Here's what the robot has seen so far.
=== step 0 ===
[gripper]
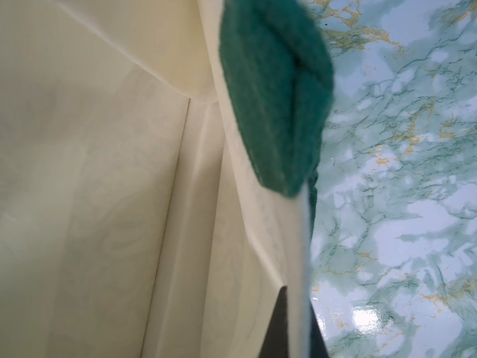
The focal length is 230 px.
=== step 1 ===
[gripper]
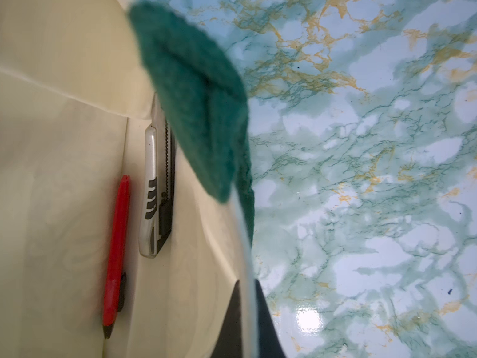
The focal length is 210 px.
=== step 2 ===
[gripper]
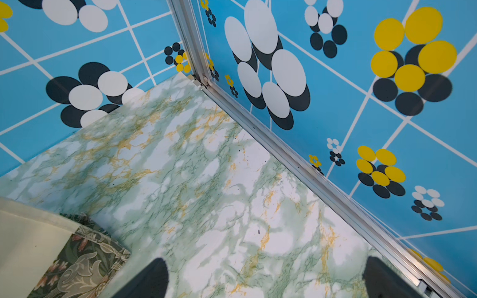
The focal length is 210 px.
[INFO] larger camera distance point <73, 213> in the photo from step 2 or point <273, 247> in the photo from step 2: point <73, 213> in the photo from step 2
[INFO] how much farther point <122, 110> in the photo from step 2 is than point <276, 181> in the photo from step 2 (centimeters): 13.4
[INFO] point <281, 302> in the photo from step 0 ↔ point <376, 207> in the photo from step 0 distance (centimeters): 19.0
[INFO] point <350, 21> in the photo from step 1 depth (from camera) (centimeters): 23.6
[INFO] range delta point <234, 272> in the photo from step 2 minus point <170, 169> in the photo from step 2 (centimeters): -10.5
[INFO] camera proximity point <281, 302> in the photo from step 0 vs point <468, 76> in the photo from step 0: point <281, 302> in the photo from step 0
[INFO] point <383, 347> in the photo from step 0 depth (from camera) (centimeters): 22.2
